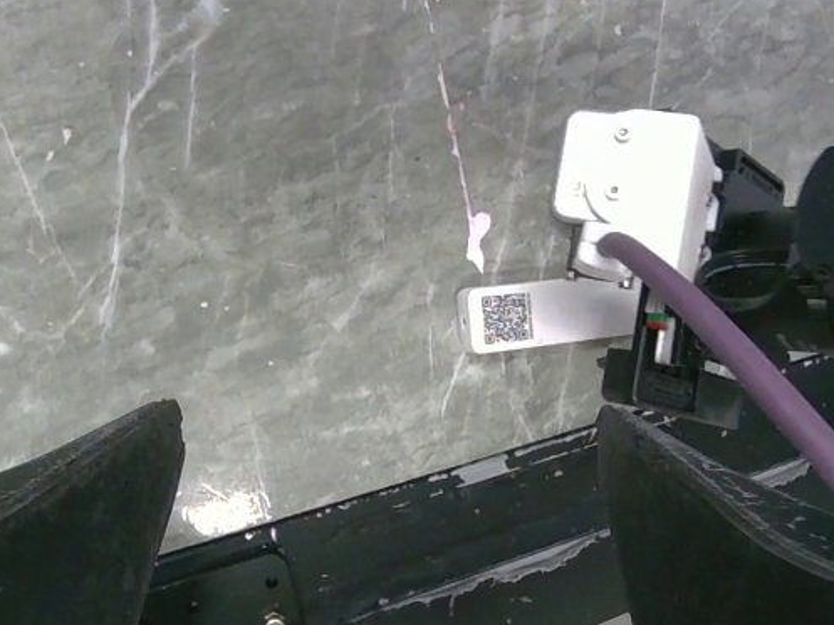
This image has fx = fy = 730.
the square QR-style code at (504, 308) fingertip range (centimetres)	24.7
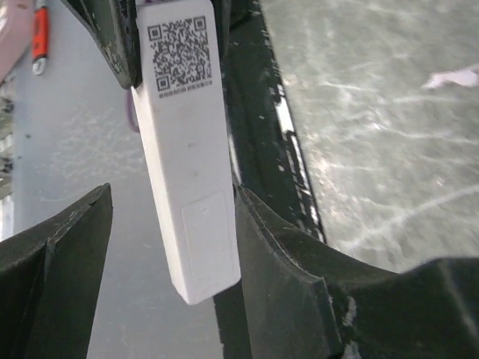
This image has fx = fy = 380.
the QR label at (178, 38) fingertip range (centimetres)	6.1
